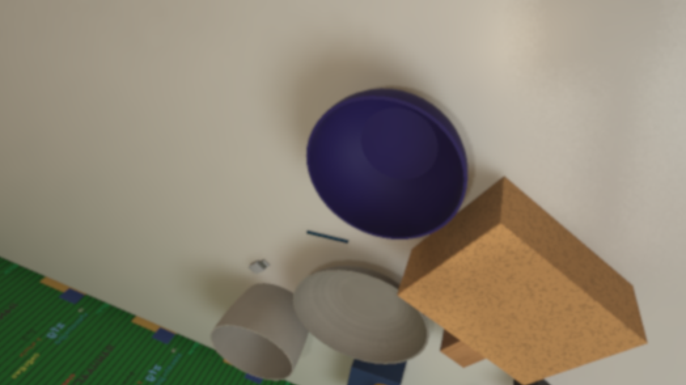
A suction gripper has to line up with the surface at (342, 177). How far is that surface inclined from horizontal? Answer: 58°
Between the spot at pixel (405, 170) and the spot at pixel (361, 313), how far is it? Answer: 249 mm
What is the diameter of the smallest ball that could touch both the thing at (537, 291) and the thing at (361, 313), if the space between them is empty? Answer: 25 mm
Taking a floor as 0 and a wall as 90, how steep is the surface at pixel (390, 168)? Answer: 0°
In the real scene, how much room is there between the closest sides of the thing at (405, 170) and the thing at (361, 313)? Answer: 78 mm
